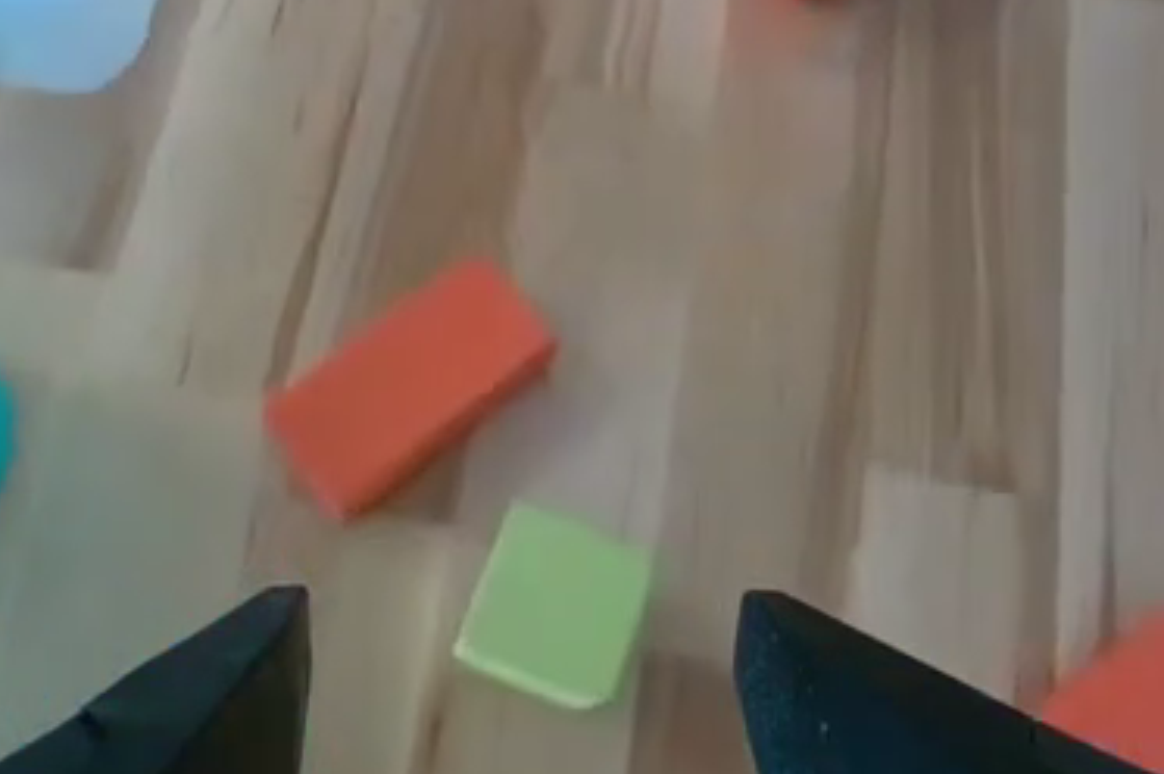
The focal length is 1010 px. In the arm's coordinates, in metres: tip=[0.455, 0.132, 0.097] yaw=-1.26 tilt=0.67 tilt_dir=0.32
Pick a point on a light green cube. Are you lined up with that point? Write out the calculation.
Light green cube: at (557, 600)
Spot straight below the gripper: (508, 718)
Error right in the image ~ 0.008 m
Error up in the image ~ 0.019 m
Image right, in the arm's axes = (cos(yaw), sin(yaw)) = (cos(-1.26), sin(-1.26)) = (0.306, -0.952)
Image up, in the arm's axes = (-sin(yaw), cos(yaw)) = (0.952, 0.306)
Move = error right * image right + error up * image up = 0.008 * (0.306, -0.952) + 0.019 * (0.952, 0.306) = (0.021, -0.002) m
New position = tip + move = (0.455, 0.132) + (0.021, -0.002) = (0.476, 0.130) m
Length of the move = sqrt(0.021**2 + (-0.002)**2) = 0.021 m
Lined up (within 0.02 m)? 0.021 >= 0.02, so no
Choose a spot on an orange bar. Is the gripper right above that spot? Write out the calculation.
Orange bar: at (438, 360)
Spot straight below the gripper: (508, 718)
Error right in the image ~ -0.014 m
Error up in the image ~ 0.074 m
Image right, in the arm's axes = (cos(yaw), sin(yaw)) = (cos(-1.26), sin(-1.26)) = (0.306, -0.952)
Image up, in the arm's axes = (-sin(yaw), cos(yaw)) = (0.952, 0.306)
Move = error right * image right + error up * image up = -0.014 * (0.306, -0.952) + 0.074 * (0.952, 0.306) = (0.066, 0.036) m
New position = tip + move = (0.455, 0.132) + (0.066, 0.036) = (0.521, 0.168) m
Length of the move = sqrt(0.066**2 + 0.036**2) = 0.075 m
Lined up (within 0.02 m)? 0.075 >= 0.02, so no
